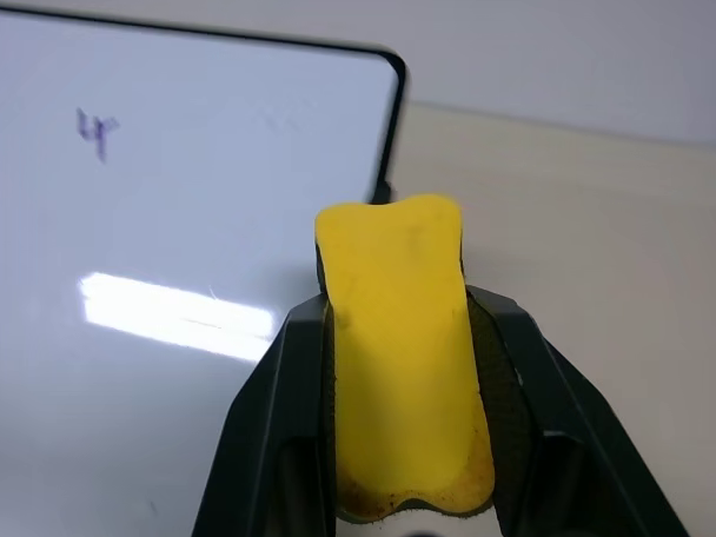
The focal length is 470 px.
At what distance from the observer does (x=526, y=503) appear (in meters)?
0.07

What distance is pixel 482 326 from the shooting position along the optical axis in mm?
87

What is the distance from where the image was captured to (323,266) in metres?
0.10

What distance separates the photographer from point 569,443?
6.2cm

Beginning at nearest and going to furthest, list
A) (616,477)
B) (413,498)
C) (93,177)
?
(616,477) → (413,498) → (93,177)

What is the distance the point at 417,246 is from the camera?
0.10 metres

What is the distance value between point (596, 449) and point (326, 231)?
6.7 cm

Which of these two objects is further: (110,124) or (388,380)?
(110,124)

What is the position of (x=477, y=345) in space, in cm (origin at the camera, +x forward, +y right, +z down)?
(8.8, 2.3, 1.5)

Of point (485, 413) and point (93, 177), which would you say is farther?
point (93, 177)

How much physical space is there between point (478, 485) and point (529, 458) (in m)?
0.02

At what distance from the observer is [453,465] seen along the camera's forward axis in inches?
3.19

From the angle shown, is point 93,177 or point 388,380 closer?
point 388,380

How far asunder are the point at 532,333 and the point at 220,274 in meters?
0.09

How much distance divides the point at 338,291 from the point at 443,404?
0.03m

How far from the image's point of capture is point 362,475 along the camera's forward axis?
3.22 inches

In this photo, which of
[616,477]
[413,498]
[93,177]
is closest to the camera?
[616,477]

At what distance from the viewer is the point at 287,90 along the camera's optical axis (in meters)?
0.17

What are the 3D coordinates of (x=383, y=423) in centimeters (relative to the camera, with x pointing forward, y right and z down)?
(8.5, 0.5, 2.8)

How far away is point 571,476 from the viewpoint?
6.4 cm

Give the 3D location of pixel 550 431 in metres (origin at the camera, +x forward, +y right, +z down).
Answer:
(0.062, 0.026, 0.022)
